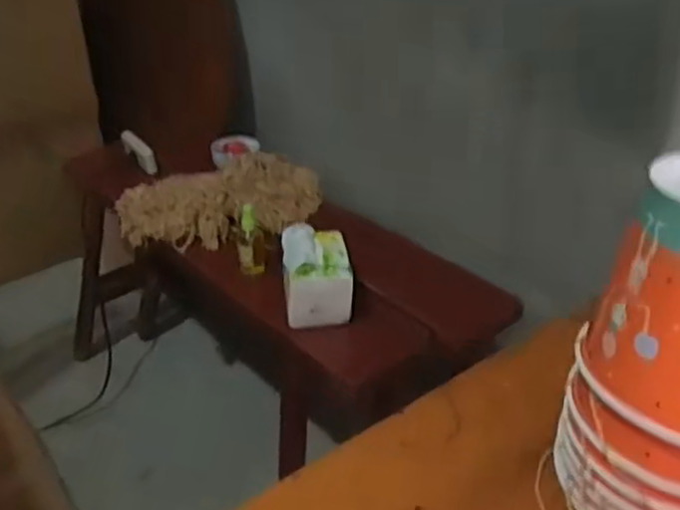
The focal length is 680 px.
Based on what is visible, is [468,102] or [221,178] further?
[221,178]

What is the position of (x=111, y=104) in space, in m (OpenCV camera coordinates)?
(-0.588, -0.388, 1.747)

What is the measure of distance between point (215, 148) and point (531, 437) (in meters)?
1.05

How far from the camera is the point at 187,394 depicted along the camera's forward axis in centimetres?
161.8

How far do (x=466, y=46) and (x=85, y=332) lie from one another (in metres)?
1.06

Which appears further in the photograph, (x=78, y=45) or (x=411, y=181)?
(x=78, y=45)

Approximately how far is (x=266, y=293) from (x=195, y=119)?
797mm

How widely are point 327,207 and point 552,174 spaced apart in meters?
0.41

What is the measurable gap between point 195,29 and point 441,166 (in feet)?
2.91

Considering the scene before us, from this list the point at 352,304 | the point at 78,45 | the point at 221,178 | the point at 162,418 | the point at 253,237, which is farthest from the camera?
the point at 78,45

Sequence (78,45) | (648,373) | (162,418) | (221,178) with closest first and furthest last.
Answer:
(648,373)
(221,178)
(162,418)
(78,45)

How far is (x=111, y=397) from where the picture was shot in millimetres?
1505

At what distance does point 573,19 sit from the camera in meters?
1.12

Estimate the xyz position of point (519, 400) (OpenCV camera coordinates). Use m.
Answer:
(0.154, 0.125, 0.582)

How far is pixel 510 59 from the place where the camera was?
3.688 ft

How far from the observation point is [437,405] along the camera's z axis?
0.59 meters

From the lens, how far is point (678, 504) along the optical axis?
42.3 centimetres

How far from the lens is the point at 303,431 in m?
1.03

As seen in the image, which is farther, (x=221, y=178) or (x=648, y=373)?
(x=221, y=178)

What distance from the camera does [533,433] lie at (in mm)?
546

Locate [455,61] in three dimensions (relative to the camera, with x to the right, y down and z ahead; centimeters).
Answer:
(19.1, -32.1, 112.8)

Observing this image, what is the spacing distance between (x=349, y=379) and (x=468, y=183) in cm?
38.8

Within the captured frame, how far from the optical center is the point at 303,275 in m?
0.96
